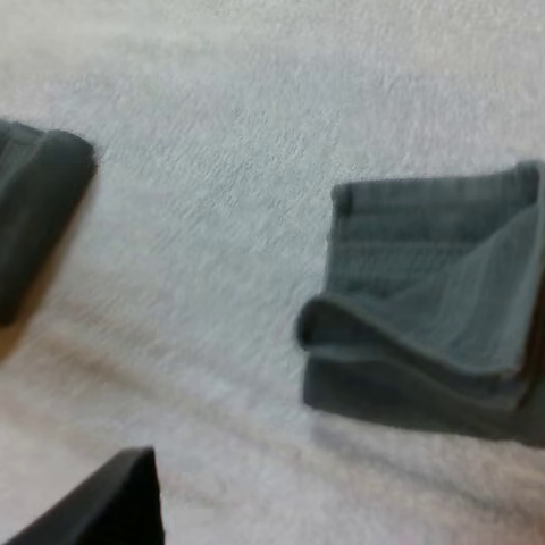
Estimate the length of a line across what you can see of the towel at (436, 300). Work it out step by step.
Real size: about 15.1 cm
Edges: (418, 427), (455, 178)
Apparent size = sqrt((455 - 418)^2 + (427 - 178)^2) = 252 px
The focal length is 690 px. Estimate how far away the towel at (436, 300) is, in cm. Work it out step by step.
Depth = focal length * real size / apparent size = 690 * 15.1 / 252 = 41.3 cm
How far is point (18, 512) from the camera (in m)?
0.472
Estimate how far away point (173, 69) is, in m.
0.537
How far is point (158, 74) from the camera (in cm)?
54.2
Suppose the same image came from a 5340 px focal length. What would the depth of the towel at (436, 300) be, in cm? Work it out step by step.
Depth = focal length * real size / apparent size = 5340 * 15.1 / 252 = 320.0 cm
